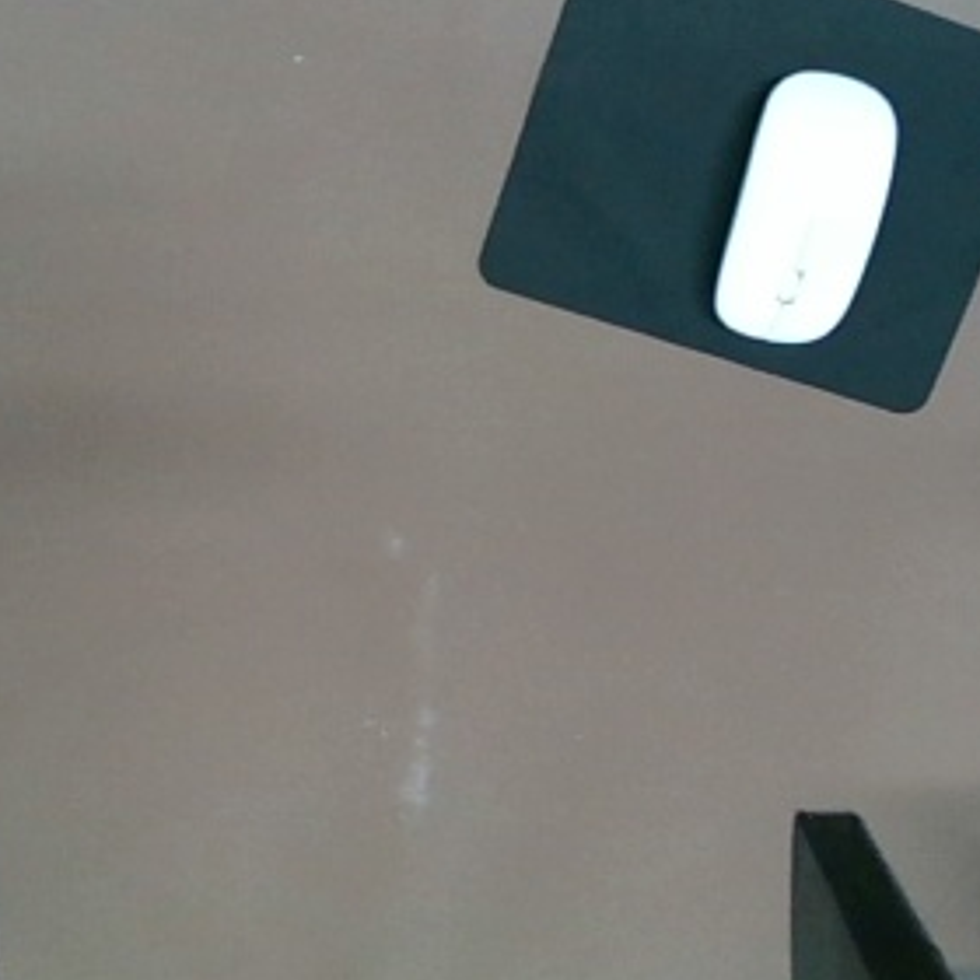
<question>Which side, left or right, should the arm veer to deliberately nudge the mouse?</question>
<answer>Right</answer>
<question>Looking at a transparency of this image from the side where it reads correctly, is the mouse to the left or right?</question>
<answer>Right</answer>
